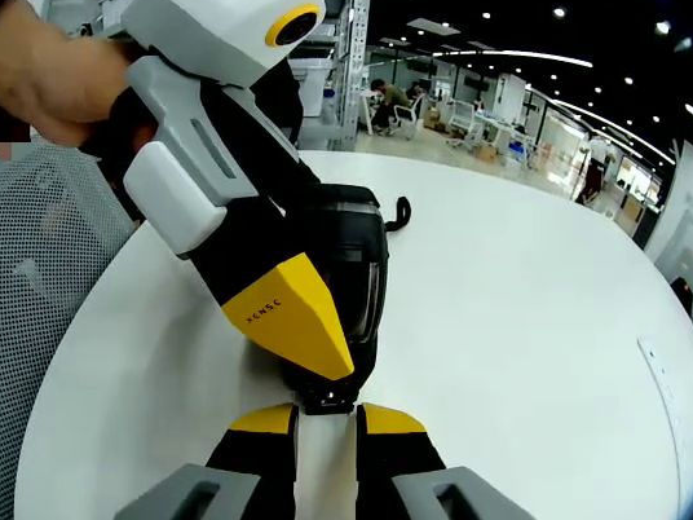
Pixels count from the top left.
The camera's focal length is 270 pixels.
From the camera, how far is the blade at <325, 399>?
[1] 78 millimetres
[2] 119 millimetres
[3] 51 millimetres
2
is point <203, 123> further away than 200 millimetres from cam
[1] Yes
[2] No
2
Please give distance of the blade at <325, 399> from point <171, 130>.
[1] 126 millimetres
[2] 267 millimetres
1
